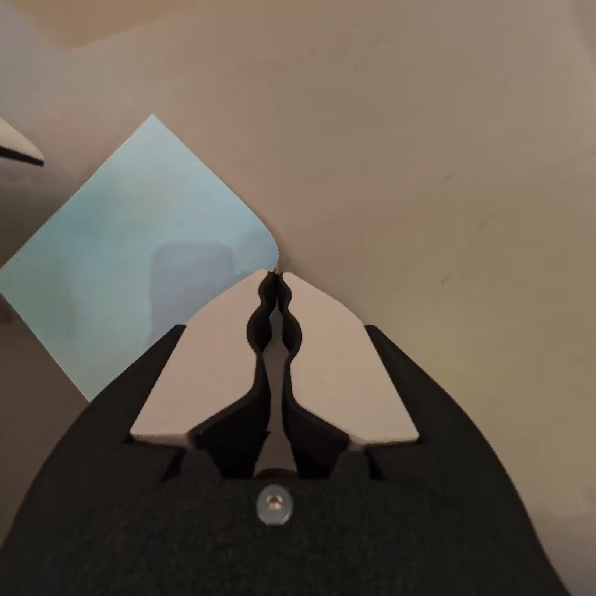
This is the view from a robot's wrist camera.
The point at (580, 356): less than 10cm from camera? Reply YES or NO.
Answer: NO
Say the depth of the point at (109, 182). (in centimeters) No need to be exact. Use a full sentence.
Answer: The point at (109, 182) is at a depth of 18cm.
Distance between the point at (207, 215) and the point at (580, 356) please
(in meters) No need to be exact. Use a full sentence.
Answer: The point at (580, 356) lies at a distance from the point at (207, 215) of about 0.22m.
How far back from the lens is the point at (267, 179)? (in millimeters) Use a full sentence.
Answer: Looking through the camera, the point at (267, 179) is about 178mm away.
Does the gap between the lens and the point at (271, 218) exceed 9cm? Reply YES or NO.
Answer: YES
